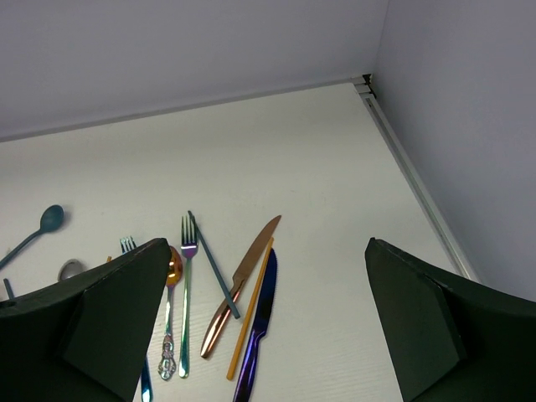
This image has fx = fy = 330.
The left-right offset of the gold spoon near column 166, row 368 with respect to the end effector is 4.5 inches left.
The gripper's remaining advance to be level with the gold spoon near column 166, row 368 is 0.8 inches.
The straight-line distance between the gripper tips and the dark blue knife near column 244, row 387 is 11.2 inches.
The side of the gripper that the copper knife near column 244, row 270 is on is the left.
